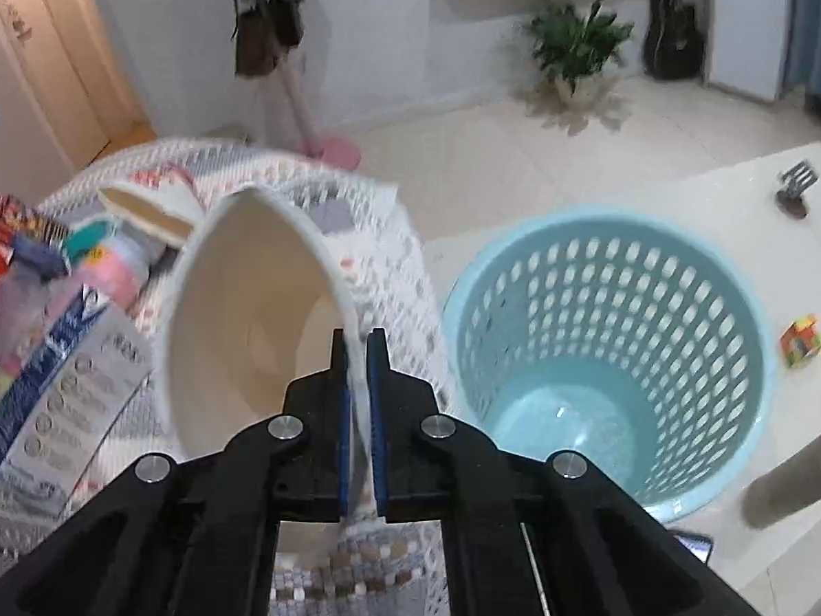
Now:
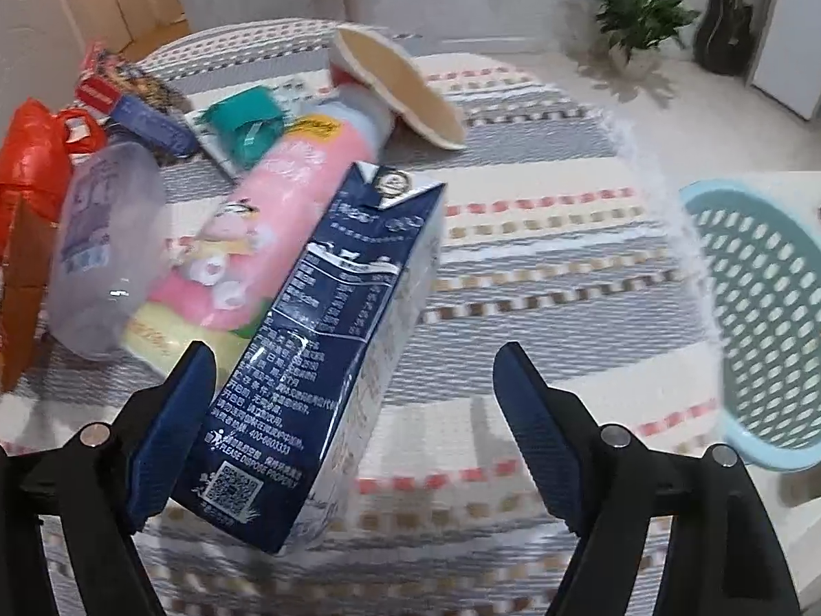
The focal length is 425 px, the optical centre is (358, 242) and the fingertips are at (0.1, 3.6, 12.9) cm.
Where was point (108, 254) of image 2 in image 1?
out of view
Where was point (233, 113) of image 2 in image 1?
[74, 244]
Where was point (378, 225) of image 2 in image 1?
[79, 329]
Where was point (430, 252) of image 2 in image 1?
[114, 342]
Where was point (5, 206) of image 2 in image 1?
out of view
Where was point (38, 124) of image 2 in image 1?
out of view
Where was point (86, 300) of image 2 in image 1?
out of view
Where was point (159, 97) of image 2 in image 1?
[44, 230]
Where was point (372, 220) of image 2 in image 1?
[78, 326]
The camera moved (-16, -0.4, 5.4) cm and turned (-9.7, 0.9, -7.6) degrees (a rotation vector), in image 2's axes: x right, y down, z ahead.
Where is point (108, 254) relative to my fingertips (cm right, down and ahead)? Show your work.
Match in image 1: out of view, so can't triangulate
Depth by eye ~ 15.7 cm
Right of the camera ~ -10.6 cm
Down from the camera ~ 0.5 cm
From the fingertips = (right, down, depth) - fingertips = (-10.6, 0.5, 15.7) - (0.1, 3.6, 12.9) = (-10.7, -3.1, 2.8) cm
If I closed now, would that point be between the fingertips? no
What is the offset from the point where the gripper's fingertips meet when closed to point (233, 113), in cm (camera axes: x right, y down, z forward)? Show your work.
Match in image 1: (74, 244)
Lens distortion: too large to triangulate
Depth by eye ~ 22.6 cm
Right of the camera ~ -7.1 cm
Down from the camera ~ -7.3 cm
From the fingertips = (right, down, depth) - fingertips = (-7.1, -7.3, 22.6) - (0.1, 3.6, 12.9) = (-7.2, -10.9, 9.7) cm
If I closed now, would that point be between the fingertips? no
